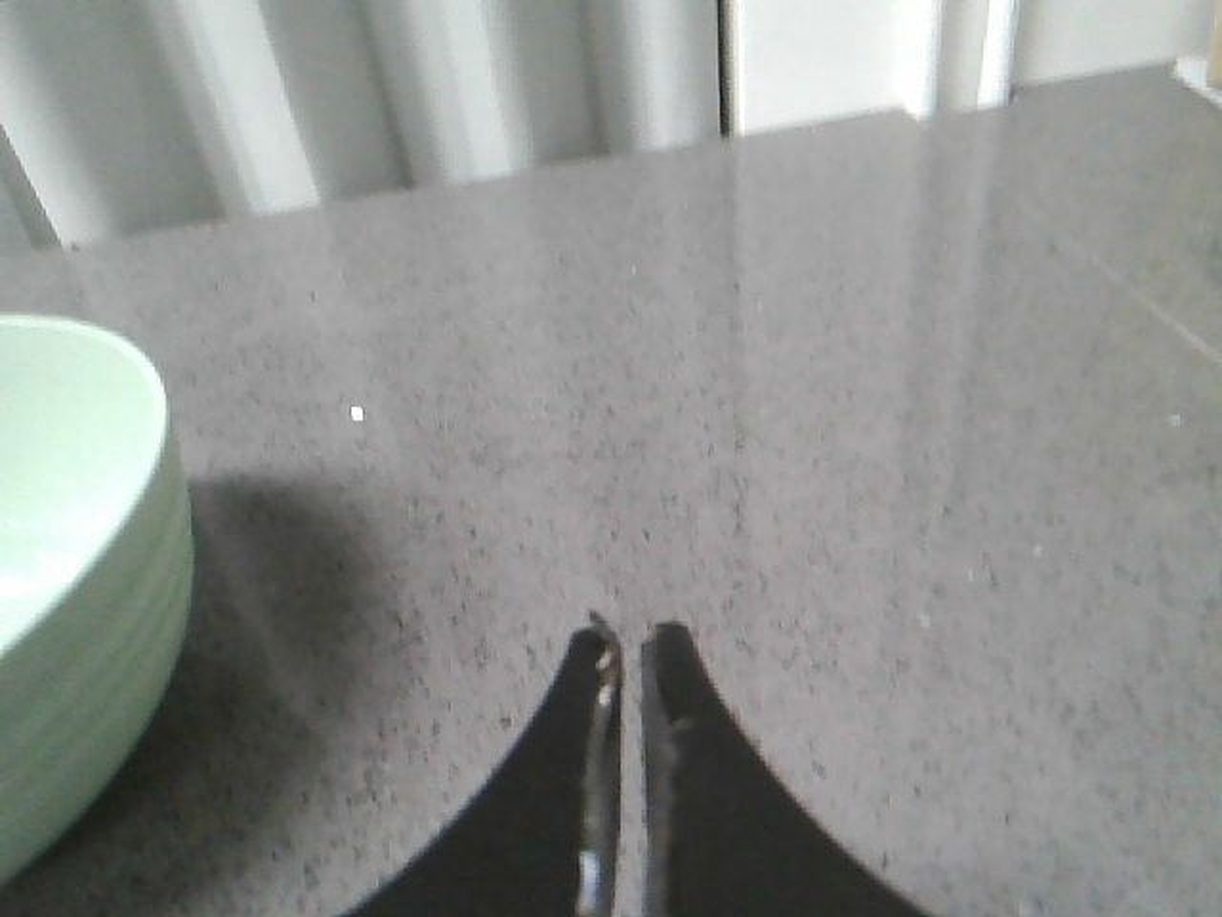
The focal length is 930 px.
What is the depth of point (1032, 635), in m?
0.275
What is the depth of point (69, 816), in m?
0.228
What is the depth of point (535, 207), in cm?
57.1
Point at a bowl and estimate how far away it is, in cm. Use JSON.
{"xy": [77, 575], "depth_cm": 19.9}
